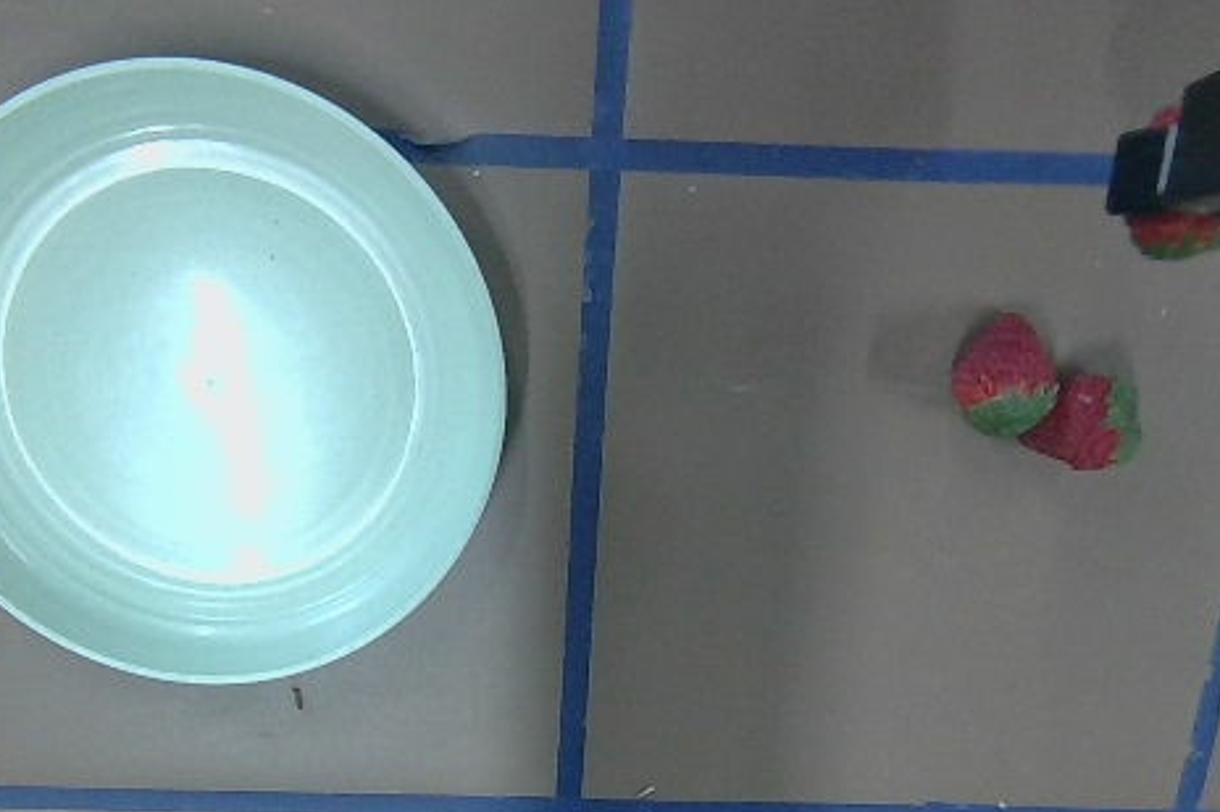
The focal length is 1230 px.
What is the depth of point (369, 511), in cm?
41.6
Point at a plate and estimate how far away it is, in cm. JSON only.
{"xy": [190, 353], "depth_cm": 40.0}
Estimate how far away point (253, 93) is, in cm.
35.8
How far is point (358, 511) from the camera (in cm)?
41.7
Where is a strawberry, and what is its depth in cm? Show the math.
Pixel: (1003, 371)
Endpoints: (976, 338), (1034, 425)
Apparent span = √((1034 − 976)² + (425 − 338)²) = 105 px
Real span ≈ 3.4 cm
Depth = focal length × real span ÷ apparent span = 1230 × 3.4 ÷ 105 = 39.8 cm
